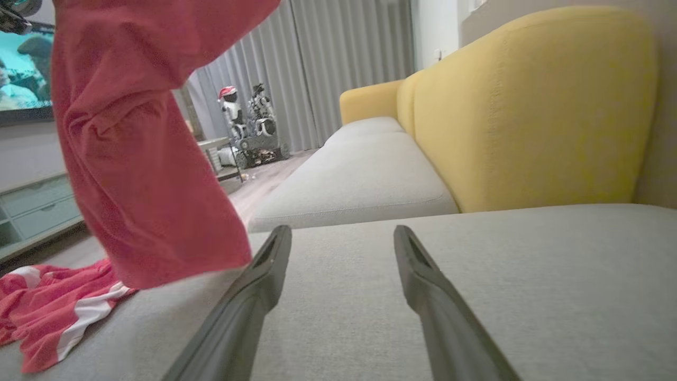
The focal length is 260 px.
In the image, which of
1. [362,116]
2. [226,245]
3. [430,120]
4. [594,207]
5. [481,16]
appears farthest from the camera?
[362,116]

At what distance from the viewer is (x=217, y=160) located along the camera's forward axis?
11.090 ft

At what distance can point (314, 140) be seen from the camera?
385.6cm

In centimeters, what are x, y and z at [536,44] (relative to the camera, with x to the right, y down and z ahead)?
(33.3, -28.5, 42.5)

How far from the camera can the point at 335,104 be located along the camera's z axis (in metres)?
3.623

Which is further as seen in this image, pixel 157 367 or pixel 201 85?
pixel 201 85

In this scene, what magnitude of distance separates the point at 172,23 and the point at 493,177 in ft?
1.834

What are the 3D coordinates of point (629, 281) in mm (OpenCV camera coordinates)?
(280, 67, 237)

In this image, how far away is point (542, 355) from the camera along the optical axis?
19.2cm

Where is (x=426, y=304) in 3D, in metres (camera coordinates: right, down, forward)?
(0.026, 0.027, 0.076)

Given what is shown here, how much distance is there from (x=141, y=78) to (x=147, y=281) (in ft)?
0.714

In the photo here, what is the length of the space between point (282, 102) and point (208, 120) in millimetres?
1108

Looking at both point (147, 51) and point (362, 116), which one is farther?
point (362, 116)

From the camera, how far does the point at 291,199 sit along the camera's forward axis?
73.4 cm

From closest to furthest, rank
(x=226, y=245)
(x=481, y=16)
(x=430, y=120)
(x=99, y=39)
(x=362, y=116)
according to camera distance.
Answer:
(x=99, y=39), (x=226, y=245), (x=430, y=120), (x=481, y=16), (x=362, y=116)

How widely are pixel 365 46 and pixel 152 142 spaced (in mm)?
3707

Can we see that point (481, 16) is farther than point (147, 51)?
Yes

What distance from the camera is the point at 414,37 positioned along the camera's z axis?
10.227 ft

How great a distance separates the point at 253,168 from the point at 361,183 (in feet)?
9.183

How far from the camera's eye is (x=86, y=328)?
0.317m

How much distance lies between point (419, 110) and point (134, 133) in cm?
128.8

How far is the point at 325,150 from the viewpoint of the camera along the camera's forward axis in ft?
4.315

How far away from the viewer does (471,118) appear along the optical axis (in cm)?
53.7
